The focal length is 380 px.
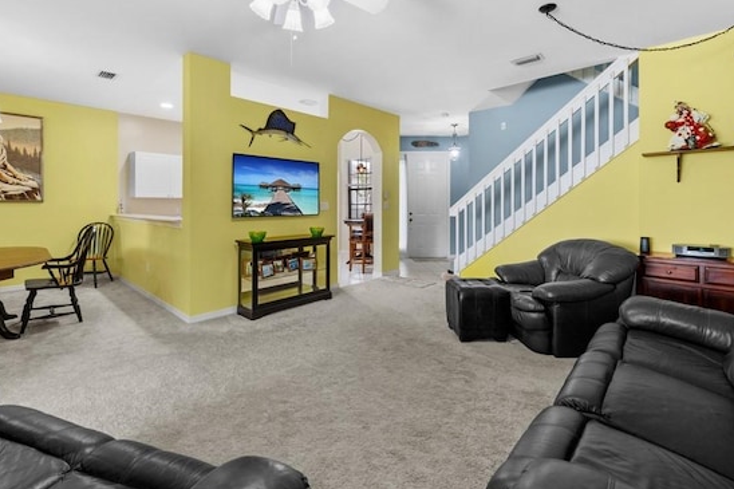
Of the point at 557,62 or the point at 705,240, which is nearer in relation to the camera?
the point at 705,240

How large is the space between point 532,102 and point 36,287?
20.5ft

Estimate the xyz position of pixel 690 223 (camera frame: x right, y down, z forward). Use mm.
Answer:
(2900, -197, 3480)

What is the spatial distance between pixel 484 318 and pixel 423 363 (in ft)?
2.57

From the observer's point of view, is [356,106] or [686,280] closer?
[686,280]

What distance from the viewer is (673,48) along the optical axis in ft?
11.4

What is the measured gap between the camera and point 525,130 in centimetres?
549

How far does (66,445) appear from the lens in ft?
3.88

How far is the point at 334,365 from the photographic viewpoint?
292 centimetres

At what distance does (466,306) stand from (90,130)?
20.5 ft

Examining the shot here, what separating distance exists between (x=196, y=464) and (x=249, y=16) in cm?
324

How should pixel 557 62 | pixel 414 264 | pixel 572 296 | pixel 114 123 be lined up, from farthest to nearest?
pixel 414 264, pixel 114 123, pixel 557 62, pixel 572 296

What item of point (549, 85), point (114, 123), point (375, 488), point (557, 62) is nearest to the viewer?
point (375, 488)

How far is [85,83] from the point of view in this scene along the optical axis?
4721 mm

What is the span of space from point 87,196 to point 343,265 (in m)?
4.46

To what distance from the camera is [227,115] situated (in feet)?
13.4

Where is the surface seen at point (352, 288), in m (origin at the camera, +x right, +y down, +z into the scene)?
(-0.21, 0.64, 5.54)

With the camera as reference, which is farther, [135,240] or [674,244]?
[135,240]

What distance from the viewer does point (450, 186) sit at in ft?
28.5

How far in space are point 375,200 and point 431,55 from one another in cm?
270

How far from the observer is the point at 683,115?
11.1ft

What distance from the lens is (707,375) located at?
181 cm

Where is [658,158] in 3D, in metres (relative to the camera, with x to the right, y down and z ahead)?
(2.70, -0.80, 3.58)
